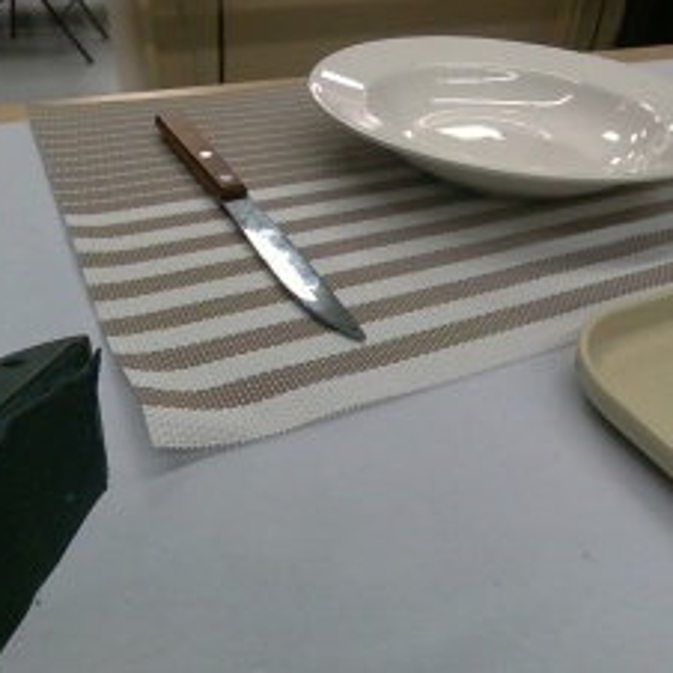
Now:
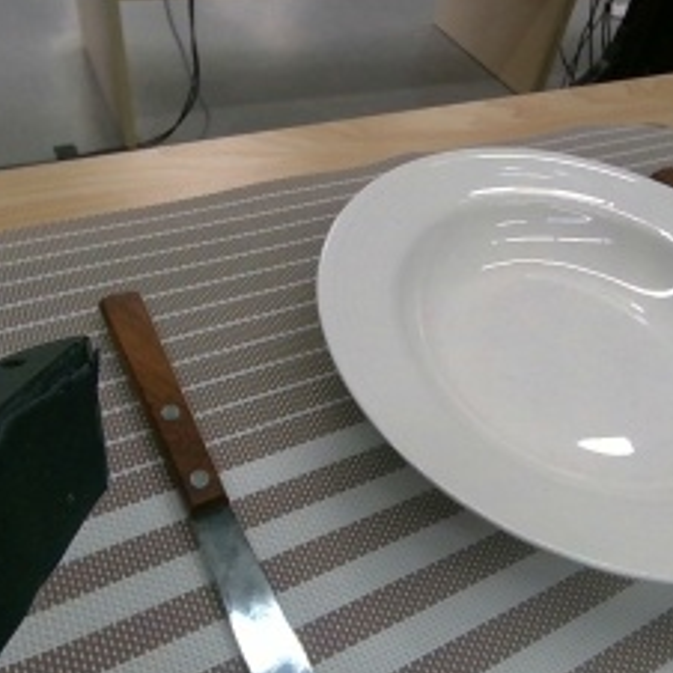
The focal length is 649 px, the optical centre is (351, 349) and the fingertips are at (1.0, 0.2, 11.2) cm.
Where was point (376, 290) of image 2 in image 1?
[355, 91]
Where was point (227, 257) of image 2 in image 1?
[249, 113]
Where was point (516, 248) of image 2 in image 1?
[462, 96]
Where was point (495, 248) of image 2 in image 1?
[446, 94]
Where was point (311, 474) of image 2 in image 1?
[314, 193]
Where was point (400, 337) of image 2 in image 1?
[374, 110]
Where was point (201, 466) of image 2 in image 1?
[227, 173]
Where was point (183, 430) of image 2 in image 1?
[216, 161]
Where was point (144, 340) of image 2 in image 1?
[187, 128]
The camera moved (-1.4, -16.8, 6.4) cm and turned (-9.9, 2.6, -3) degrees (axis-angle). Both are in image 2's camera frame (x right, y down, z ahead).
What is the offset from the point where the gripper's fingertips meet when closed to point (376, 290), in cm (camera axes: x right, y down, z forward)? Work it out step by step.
Match in image 1: (355, 91)
Lens distortion: small
Corrected for the turn = (355, 91) rotated by (9.9, -2.6, 3) degrees = (342, -50)
Parallax in y = -50 − 290 = -340 px
Pixels from centre = -50 − 349 = -399 px
Depth = (focal length × move down − pixels from centre × move ahead) ÷ parallax = (649 × (-16.8) − (-399) × 6.4) ÷ (-340) = (-10903.2 − (-2553.6)) ÷ (-340) = -8349.6 ÷ (-340) = 24.6 cm
Right of the camera = (x − centre x) × depth ÷ focal length = (376 − 351) × 24.6 ÷ 649 = 0.9 cm
Down from the camera = (y − centre y) × depth ÷ focal length = (290 − 349) × 24.6 ÷ 649 = -2.2 cm
From the fingertips = (right, down, depth) − fingertips = (0.9, -2.2, 24.6) − (1.0, 0.2, 11.2) = (-0.1, -2.4, 13.4) cm
If I closed now, would that point be between the fingertips? no
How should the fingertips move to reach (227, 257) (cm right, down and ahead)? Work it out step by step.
Match in image 1: (249, 113)
Lens distortion: small
Corrected for the turn = (249, 113) rotated by (9.9, -2.6, 3) degrees = (225, -33)
Parallax in y = -33 − 257 = -290 px
Pixels from centre = -33 − 349 = -382 px
Depth = (focal length × move down − pixels from centre × move ahead) ÷ parallax = (649 × (-16.8) − (-382) × 6.4) ÷ (-290) = (-10903.2 − (-2444.8)) ÷ (-290) = -8458.4 ÷ (-290) = 29.2 cm
Right of the camera = (x − centre x) × depth ÷ focal length = (227 − 351) × 29.2 ÷ 649 = -5.6 cm
Down from the camera = (y − centre y) × depth ÷ focal length = (257 − 349) × 29.2 ÷ 649 = -4.1 cm
From the fingertips = (right, down, depth) − fingertips = (-5.6, -4.1, 29.2) − (1.0, 0.2, 11.2) = (-6.6, -4.3, 18.0) cm
If I closed now, would that point be between the fingertips? no
